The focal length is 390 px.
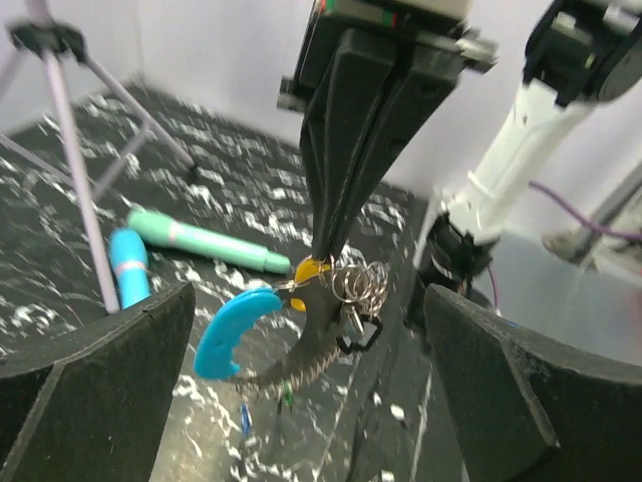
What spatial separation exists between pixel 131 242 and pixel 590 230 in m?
0.806

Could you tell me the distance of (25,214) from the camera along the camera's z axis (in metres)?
0.563

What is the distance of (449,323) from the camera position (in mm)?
119

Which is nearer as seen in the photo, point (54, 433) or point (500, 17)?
point (54, 433)

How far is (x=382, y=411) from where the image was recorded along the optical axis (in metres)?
0.474

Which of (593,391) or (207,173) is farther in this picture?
(207,173)

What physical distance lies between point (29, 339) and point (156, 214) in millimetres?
218

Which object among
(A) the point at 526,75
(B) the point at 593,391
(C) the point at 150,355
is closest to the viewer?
(B) the point at 593,391

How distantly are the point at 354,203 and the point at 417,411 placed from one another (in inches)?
14.68

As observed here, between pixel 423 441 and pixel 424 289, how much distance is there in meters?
0.224

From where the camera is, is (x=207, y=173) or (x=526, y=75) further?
(x=207, y=173)

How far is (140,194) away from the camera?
645 mm

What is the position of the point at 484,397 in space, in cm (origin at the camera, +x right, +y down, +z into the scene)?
(4.2, 3.8, 9.7)

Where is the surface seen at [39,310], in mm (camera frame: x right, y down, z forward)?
(-328, 80, 465)

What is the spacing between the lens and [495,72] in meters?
0.675

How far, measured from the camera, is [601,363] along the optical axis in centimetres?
7.6

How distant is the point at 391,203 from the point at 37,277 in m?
0.596

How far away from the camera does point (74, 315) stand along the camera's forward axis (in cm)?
47.1

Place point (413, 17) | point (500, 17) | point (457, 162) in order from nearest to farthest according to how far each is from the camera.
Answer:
point (413, 17) → point (500, 17) → point (457, 162)

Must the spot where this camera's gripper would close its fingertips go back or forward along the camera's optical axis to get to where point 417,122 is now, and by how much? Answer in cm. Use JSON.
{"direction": "forward", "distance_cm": 2.4}

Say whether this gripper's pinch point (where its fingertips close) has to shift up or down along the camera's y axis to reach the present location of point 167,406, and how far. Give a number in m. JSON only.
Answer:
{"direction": "down", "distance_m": 0.032}

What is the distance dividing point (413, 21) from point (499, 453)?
5.97 inches

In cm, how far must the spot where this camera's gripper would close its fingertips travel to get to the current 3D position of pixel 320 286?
9.1

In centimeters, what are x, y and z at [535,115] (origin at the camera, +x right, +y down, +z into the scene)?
(23.1, -13.4, 40.6)

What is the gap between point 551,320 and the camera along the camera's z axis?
0.644 metres

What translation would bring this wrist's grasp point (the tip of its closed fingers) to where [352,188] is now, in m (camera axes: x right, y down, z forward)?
(0.022, -0.047, 0.051)

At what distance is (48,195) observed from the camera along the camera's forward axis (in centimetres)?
59.9
